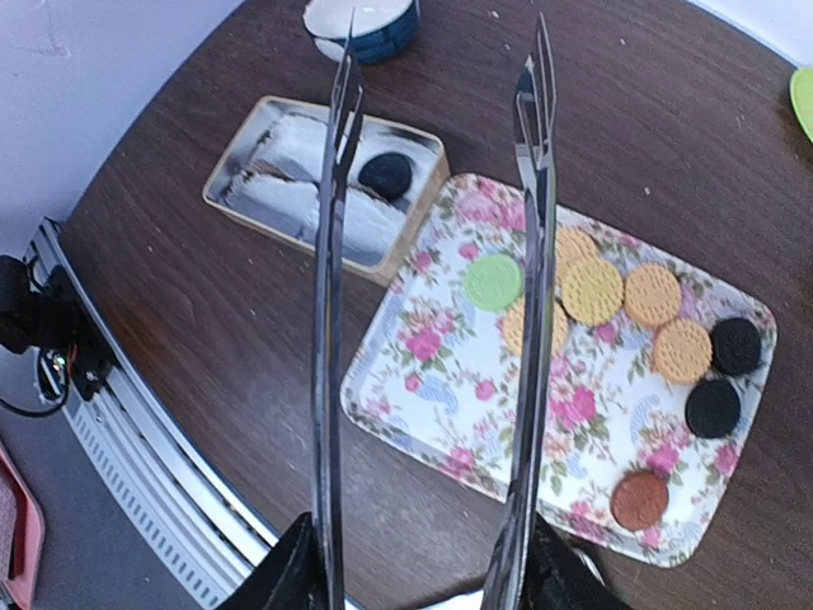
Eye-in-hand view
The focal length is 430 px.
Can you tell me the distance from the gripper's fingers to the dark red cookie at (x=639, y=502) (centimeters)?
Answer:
Distance from the claw tips to the dark red cookie at (x=639, y=502) is estimated at 23.6 centimetres.
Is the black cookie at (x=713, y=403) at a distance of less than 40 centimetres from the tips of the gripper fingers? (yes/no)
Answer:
Yes
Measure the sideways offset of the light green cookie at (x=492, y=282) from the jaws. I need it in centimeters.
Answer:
The lateral move that lines the hand up with the light green cookie at (x=492, y=282) is 5.5 centimetres right.
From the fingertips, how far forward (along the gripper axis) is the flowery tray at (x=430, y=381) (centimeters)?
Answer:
In the gripper's forward direction, the gap from the tips to the flowery tray at (x=430, y=381) measures 20.3 centimetres.
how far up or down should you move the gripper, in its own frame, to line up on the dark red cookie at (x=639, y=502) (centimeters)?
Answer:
The up/down offset of the dark red cookie at (x=639, y=502) from the tool axis, in the gripper's frame, is 14.0 centimetres down.
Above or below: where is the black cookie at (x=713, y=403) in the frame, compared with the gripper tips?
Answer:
The black cookie at (x=713, y=403) appears above the gripper tips in the frame.
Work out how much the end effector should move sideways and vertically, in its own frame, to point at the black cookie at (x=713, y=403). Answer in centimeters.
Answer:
The in-plane displacement from the gripper axis to the black cookie at (x=713, y=403) amounts to 21.7 centimetres right and 8.3 centimetres down.
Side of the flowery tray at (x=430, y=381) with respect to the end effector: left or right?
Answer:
Compared with the jaws, the flowery tray at (x=430, y=381) is off to the right.
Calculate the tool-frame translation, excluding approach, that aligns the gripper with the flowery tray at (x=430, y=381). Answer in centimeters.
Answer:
In the gripper frame, pointing the fingers straight at the flowery tray at (x=430, y=381) calls for a shift of 1.0 centimetres right and 9.3 centimetres down.
